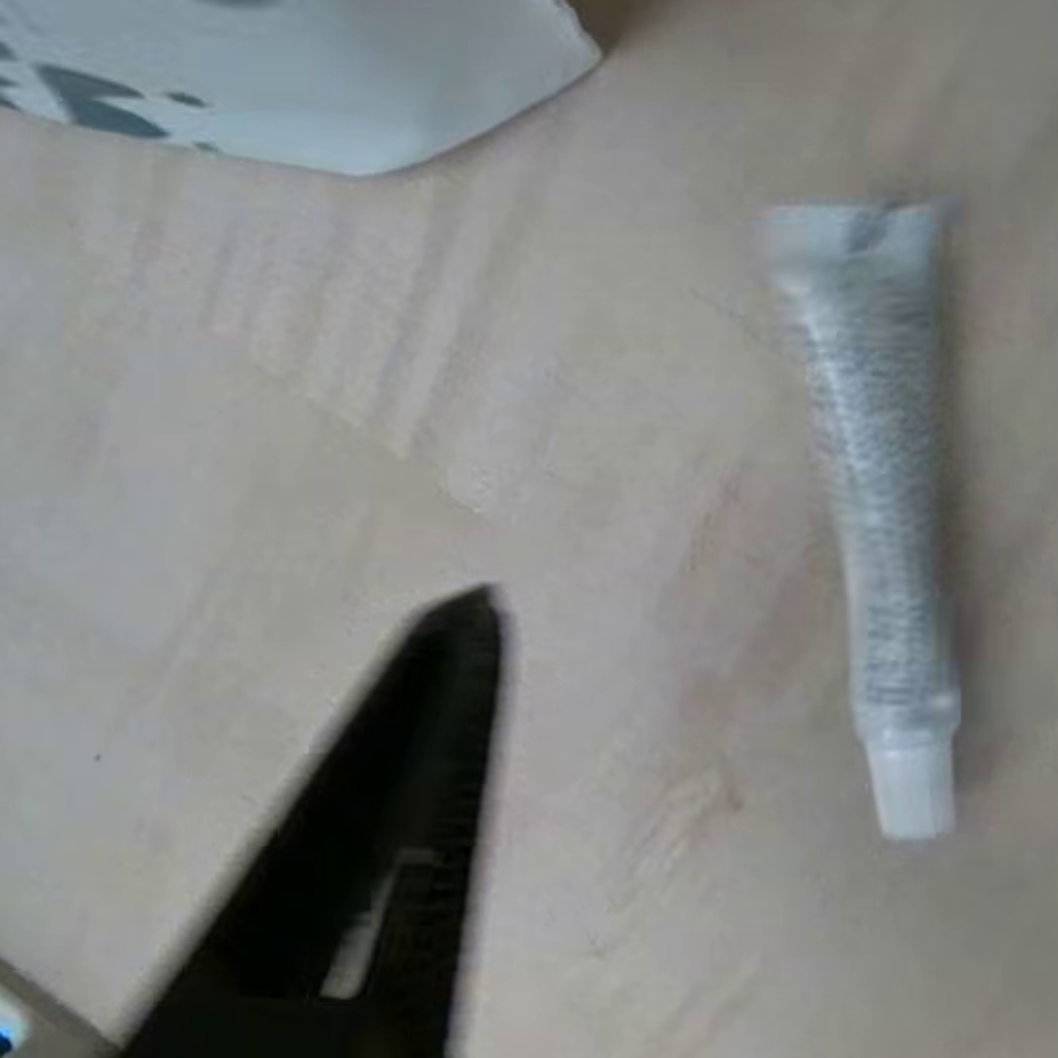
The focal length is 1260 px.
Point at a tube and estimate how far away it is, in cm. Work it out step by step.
Pixel: (886, 501)
Edge pixels: (854, 204), (871, 788)
Size in the image = √((871 - 854)² + (788 - 204)²) = 584 px
Physical size ≈ 7.0 cm
Distance = focal length × physical size / size in the image = 1260 × 7.0 / 584 = 15.1 cm
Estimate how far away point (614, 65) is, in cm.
14.8
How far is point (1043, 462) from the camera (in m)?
0.146
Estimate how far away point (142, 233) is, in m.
0.167
